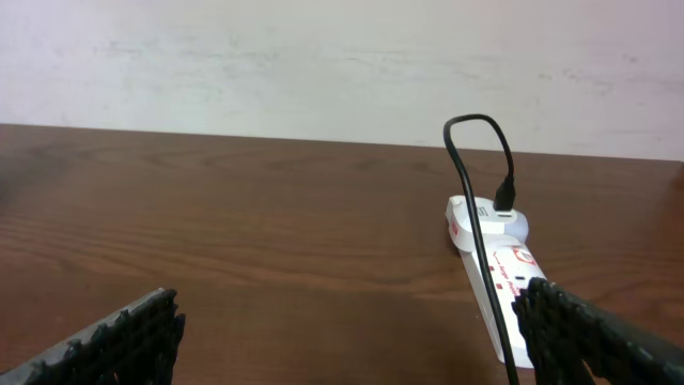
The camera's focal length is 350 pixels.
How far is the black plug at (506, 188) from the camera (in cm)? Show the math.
Physical span ≈ 3.6 cm
Endpoints: (501, 211), (510, 175)
Apparent span = √((510 - 501)² + (211 - 175)²) = 37 px
Distance from the camera = focal length × physical span / apparent span = 350 × 3.6 / 37 = 34.1 cm
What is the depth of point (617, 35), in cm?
50.0
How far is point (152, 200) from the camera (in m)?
0.44
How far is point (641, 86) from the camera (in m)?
0.53
